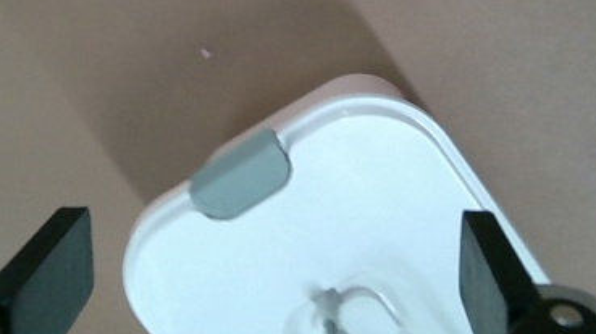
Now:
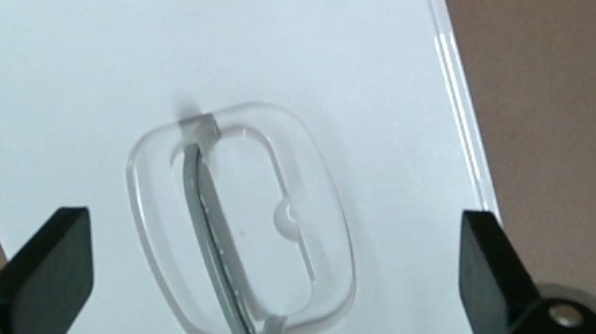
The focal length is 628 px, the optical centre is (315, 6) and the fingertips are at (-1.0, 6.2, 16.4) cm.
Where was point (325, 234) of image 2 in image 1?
out of view
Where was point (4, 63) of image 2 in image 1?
[182, 297]
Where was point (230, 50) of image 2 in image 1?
[331, 244]
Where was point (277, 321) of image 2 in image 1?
out of view
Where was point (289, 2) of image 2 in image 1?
[362, 202]
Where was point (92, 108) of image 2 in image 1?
[250, 308]
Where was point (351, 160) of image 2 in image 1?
[438, 290]
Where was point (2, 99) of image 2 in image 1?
[187, 320]
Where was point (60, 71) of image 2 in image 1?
[221, 291]
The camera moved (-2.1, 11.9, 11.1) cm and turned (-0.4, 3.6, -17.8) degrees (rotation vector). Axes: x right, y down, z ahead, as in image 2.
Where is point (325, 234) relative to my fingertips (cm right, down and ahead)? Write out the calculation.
Same point in image 1: out of view, so can't triangulate
Depth ~ 30.0 cm
Right of the camera = (x - centre x) * depth / focal length = (325 - 315) * 30.0 / 628 = 0.5 cm
Down from the camera = (y - centre y) * depth / focal length = (234 - 6) * 30.0 / 628 = 10.9 cm
Offset = (right, down, depth) - fingertips = (0.5, 10.9, 30.0) - (-1.0, 6.2, 16.4) = (1.5, 4.7, 13.6) cm
Between the fingers? no
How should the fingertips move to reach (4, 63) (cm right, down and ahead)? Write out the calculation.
Same point in image 1: (182, 297)
Lens distortion: small
Corrected for the turn = (182, 297) rotated by (0.4, -3.6, 17.8) degrees = (57, 236)
Disparity in y = 236 - 63 = 173 px
Pixels from centre = 236 - 6 = 230 px
Depth = (focal length * move down - pixels from centre * move ahead) / disparity = (628 * 11.9 - 230 * 11.1) / 173 = (7473.2 - 2553) / 173 = 4920.2 / 173 = 28.4 cm
Right of the camera = (x - centre x) * depth / focal length = (4 - 315) * 28.4 / 628 = -14.1 cm
Down from the camera = (y - centre y) * depth / focal length = (63 - 6) * 28.4 / 628 = 2.6 cm
Offset = (right, down, depth) - fingertips = (-14.1, 2.6, 28.4) - (-1.0, 6.2, 16.4) = (-13.1, -3.6, 12.0) cm
Between the fingers? no
